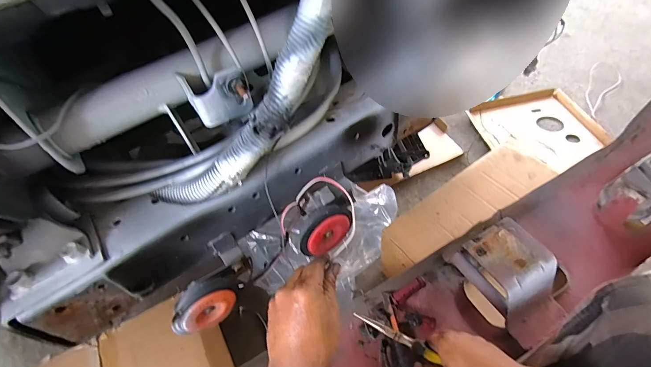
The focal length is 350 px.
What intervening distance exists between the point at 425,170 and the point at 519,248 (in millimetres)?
546

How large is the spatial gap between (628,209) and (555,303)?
240 millimetres

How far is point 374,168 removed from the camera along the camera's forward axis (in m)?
1.018

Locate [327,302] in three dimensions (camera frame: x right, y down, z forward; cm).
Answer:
(0.3, 13.2, 37.7)

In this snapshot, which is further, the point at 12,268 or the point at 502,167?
the point at 502,167

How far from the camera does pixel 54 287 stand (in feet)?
1.258

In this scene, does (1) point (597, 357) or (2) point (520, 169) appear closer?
(1) point (597, 357)

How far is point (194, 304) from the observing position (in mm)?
426

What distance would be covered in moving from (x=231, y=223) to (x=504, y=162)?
651 mm

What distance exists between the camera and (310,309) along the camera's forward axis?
353mm

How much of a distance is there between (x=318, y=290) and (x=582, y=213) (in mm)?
623

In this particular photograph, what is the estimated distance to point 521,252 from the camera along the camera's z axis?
0.522 meters

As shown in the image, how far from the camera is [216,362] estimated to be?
2.126ft

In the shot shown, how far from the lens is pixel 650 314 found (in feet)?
1.171

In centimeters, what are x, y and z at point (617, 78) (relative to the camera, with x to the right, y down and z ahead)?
(108.5, -38.8, 124.1)

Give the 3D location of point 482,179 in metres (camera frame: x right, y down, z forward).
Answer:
(0.364, -0.008, 0.782)

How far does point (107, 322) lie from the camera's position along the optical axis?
45.0 centimetres

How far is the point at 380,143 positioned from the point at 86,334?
471mm

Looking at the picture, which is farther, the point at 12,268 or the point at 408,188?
the point at 408,188

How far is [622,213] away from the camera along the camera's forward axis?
2.055 feet

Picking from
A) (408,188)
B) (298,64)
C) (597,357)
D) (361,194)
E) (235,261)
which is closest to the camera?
(298,64)

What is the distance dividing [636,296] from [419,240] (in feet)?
1.217

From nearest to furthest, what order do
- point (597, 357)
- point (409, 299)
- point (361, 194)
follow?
point (597, 357) → point (409, 299) → point (361, 194)
